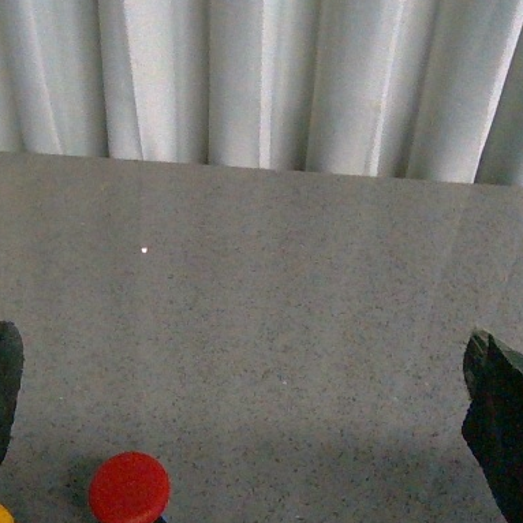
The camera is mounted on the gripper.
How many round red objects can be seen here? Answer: Just one.
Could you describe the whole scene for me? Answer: A mostly bare, speckled grey surface stretches back to a pale, vertically folded backdrop. A round red object sits near the bottom edge, with a bit of yellow-orange peeking in at the corner. Dark shapes that look like gripper fingers come in from the left and right.
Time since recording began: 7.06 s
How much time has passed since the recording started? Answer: 7.06 seconds have passed since the recording started.
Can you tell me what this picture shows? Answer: It shows a speckled grey surface with a round red object near the bottom, dark gripper parts at the sides and a pale pleated curtain-like backdrop behind.
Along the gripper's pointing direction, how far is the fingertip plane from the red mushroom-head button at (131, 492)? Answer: Roughly 7.9 cm
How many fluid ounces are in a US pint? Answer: There are 16 US fluid ounces in a US pint.
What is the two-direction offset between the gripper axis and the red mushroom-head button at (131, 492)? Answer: Left: 3.5 cm, down: 16.2 cm
